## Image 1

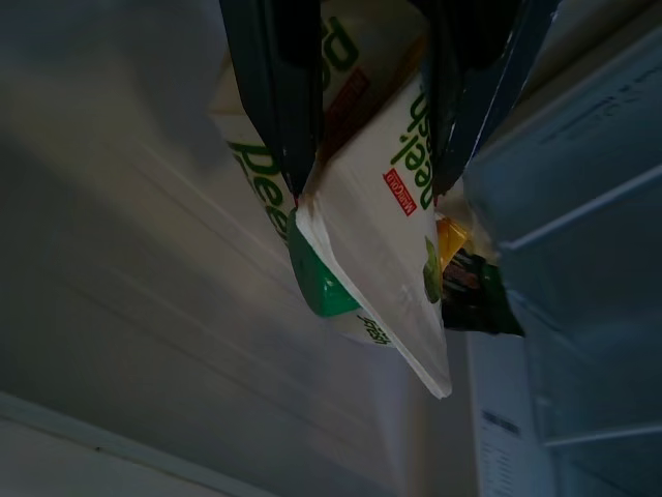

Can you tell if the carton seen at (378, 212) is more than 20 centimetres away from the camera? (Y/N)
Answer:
N
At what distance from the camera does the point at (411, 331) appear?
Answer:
9.2 centimetres
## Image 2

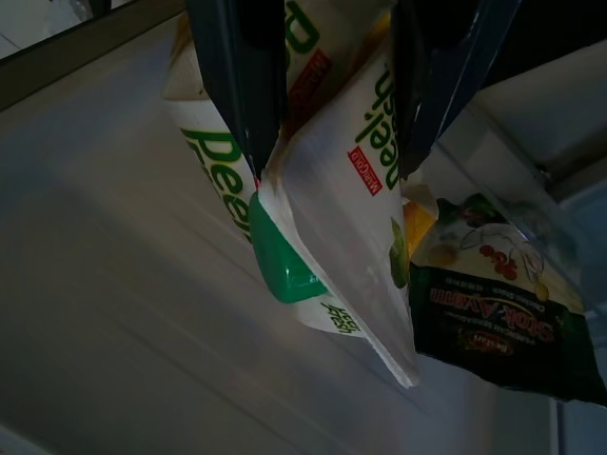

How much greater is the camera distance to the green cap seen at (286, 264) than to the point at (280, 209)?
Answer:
2.5 centimetres
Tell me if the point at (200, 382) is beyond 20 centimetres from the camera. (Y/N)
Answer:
Y
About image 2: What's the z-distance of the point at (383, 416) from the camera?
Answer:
30.3 centimetres
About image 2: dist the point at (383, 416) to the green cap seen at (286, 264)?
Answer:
25.5 centimetres
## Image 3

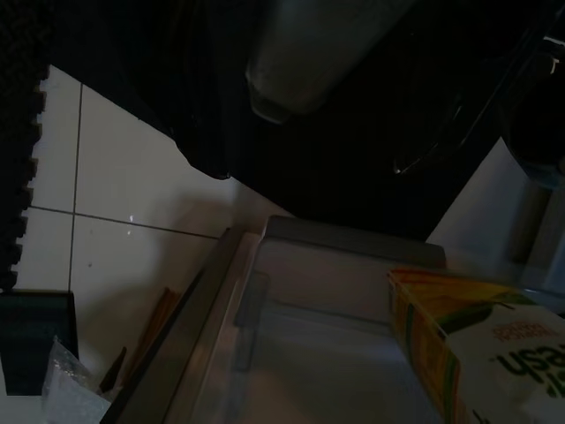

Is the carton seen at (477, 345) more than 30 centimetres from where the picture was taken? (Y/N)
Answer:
N
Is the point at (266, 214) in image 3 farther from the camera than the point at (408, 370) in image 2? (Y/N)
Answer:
Y
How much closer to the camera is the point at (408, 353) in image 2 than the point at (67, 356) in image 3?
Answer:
24.7 centimetres
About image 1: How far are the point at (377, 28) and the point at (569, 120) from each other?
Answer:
61.2 centimetres
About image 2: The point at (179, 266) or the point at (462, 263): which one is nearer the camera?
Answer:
the point at (179, 266)
